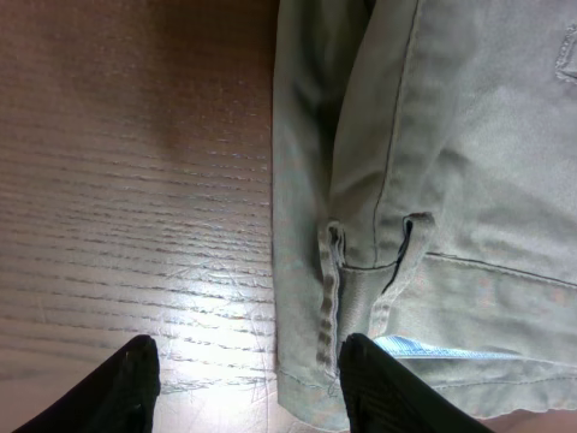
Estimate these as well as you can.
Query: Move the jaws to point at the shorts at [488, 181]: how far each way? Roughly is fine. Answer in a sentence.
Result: Relative to where the gripper currently aims, the shorts at [488, 181] lie 9 cm to the right and 2 cm up.
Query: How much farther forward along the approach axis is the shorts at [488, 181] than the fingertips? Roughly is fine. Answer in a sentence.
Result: The fingertips would draw level with the shorts at [488, 181] after a forward move of 7 cm.
